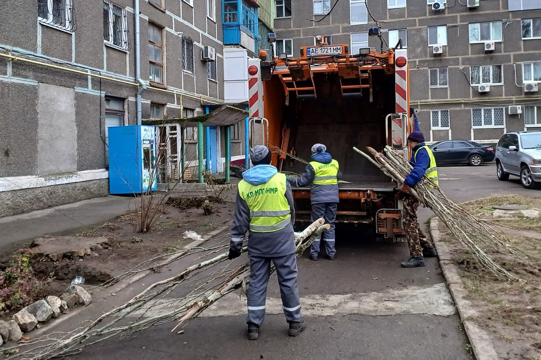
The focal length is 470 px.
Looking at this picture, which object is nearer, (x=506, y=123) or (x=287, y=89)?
(x=287, y=89)

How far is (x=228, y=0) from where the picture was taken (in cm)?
2161

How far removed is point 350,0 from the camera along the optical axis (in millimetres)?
30406

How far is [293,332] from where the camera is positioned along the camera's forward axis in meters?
3.88

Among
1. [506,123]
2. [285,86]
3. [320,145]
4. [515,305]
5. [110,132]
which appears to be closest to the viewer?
[515,305]

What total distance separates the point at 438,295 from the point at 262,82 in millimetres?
4733

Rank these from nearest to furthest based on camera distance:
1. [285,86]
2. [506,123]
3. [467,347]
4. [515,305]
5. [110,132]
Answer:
[467,347]
[515,305]
[285,86]
[110,132]
[506,123]

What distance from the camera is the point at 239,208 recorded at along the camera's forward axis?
13.3 ft

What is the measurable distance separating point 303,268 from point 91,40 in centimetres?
914

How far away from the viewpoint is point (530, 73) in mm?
28328

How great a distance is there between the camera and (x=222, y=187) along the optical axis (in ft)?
38.1

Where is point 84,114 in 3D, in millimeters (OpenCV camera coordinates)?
(-4645, -1631, 11648)

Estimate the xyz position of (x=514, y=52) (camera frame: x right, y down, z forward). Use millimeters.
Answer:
(14871, -7800, 28391)

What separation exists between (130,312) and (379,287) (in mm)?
2672

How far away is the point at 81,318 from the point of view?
4.54 metres

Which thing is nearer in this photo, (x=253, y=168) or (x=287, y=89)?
(x=253, y=168)

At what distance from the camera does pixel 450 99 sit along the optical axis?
2880 centimetres

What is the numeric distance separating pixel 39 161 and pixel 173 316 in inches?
300

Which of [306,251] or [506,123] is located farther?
[506,123]

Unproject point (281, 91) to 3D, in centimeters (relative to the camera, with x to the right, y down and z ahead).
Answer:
(22, -170, 886)

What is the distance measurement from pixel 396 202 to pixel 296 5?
28.3 metres

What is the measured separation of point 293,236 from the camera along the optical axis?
4152 mm

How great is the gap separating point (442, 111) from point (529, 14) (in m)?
7.73
